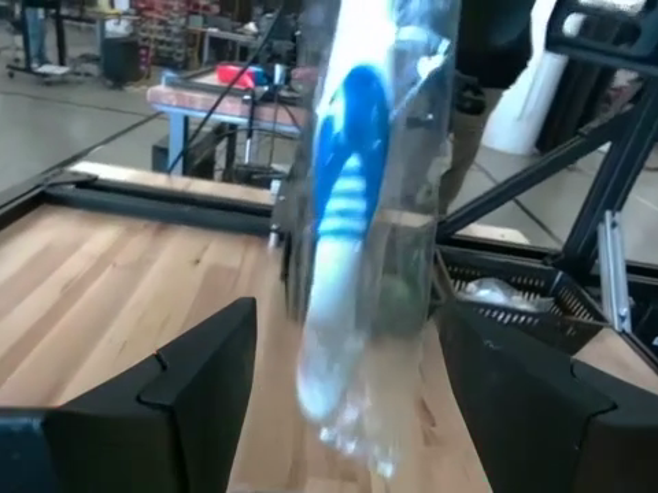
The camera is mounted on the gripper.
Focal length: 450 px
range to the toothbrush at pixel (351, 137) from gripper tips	5 cm
